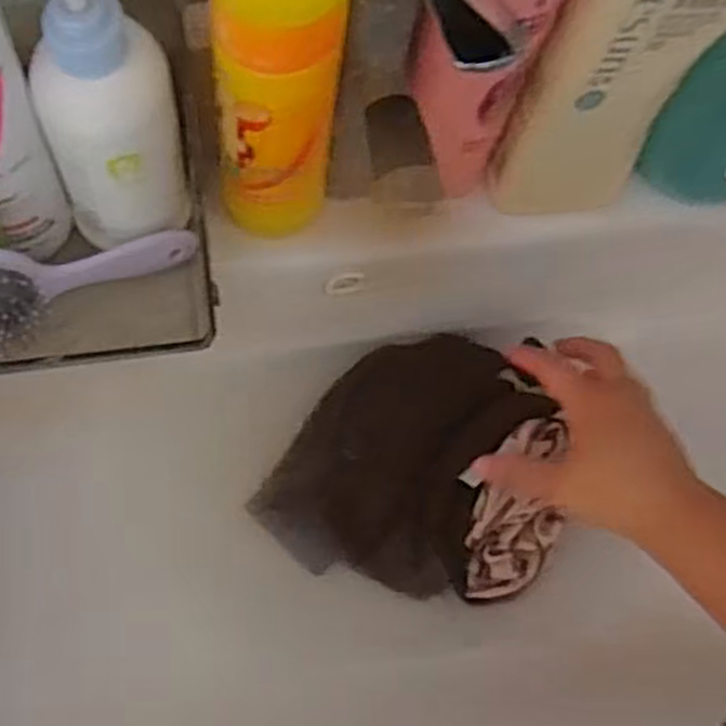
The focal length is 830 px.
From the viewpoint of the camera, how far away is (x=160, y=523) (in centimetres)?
53.3

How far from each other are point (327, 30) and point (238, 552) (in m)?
0.325

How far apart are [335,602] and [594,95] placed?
0.329 m

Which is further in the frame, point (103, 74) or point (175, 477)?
point (175, 477)

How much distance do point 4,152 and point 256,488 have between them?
0.277 metres

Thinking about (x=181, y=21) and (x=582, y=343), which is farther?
(x=582, y=343)

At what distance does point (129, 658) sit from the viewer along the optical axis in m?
0.494

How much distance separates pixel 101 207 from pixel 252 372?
16.9 centimetres

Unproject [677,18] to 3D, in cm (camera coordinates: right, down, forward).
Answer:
(13.1, -14.5, 40.0)

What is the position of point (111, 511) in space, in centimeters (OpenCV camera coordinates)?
(-16.6, 9.8, 51.9)

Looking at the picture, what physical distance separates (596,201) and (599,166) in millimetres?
39

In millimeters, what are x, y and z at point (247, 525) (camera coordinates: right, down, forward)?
(-81, 113, 554)

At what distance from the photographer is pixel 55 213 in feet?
1.488

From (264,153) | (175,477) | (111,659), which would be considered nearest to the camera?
(264,153)

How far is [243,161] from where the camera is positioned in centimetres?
44.0

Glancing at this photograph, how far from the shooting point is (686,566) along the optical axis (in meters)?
0.410

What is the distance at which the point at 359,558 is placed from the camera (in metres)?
0.553

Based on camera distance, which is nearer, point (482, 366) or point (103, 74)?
point (103, 74)

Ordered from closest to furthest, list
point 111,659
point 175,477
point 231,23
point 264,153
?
point 231,23 < point 264,153 < point 111,659 < point 175,477

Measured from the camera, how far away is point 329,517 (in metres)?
0.559

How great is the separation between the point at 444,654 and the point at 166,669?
179 millimetres

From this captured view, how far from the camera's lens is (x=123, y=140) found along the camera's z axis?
39.9 centimetres

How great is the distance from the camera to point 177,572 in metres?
0.529
